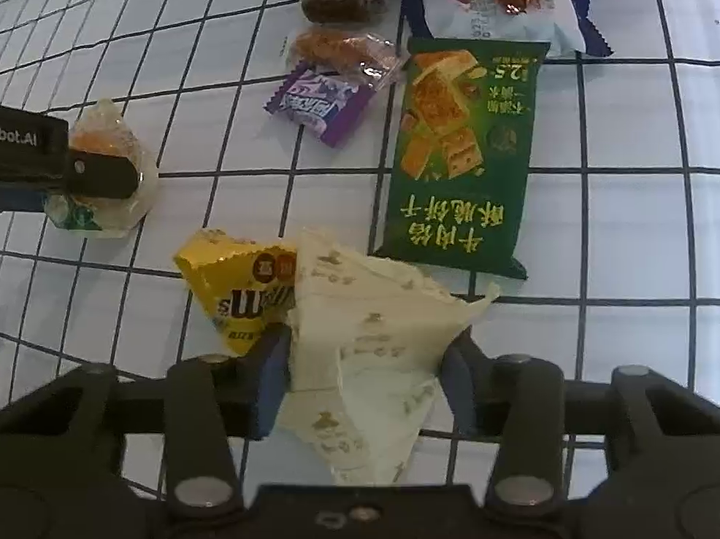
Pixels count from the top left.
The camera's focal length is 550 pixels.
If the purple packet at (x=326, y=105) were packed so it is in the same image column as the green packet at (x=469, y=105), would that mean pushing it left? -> No
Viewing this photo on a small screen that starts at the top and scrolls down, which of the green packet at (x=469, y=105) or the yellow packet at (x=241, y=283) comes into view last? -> The yellow packet
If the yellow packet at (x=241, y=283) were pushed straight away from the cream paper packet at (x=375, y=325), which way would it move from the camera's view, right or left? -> Left
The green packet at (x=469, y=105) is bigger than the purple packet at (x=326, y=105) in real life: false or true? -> True
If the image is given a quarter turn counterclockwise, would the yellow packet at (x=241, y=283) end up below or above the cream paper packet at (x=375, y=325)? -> Below
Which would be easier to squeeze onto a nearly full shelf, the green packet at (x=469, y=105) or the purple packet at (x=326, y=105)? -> The purple packet
